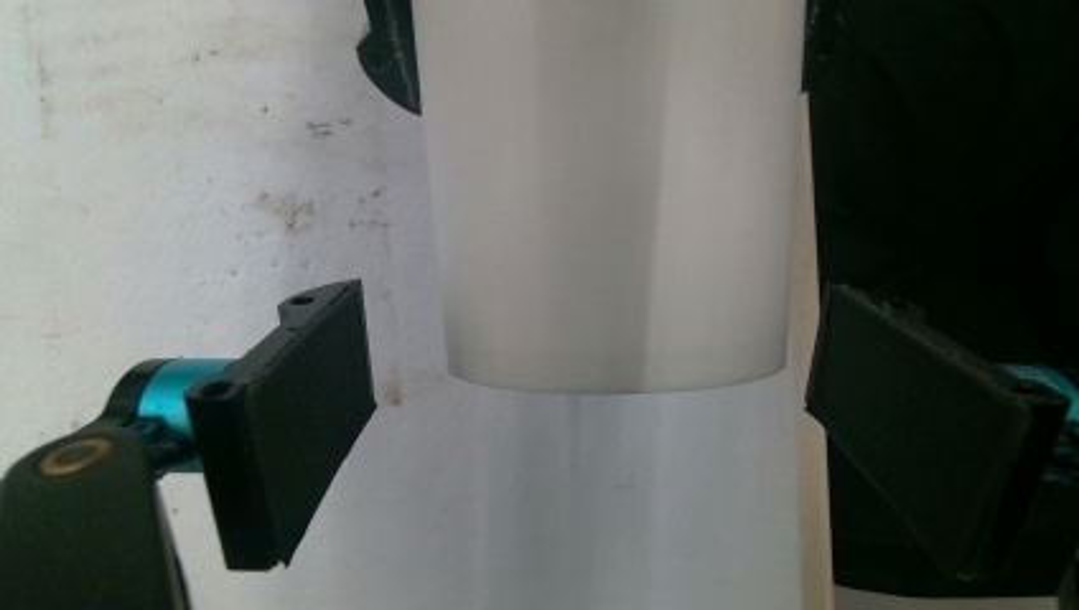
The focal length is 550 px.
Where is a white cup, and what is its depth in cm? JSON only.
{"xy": [612, 105], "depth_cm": 7.7}
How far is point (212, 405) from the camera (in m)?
0.064
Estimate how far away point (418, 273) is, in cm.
19.3
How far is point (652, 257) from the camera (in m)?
0.080
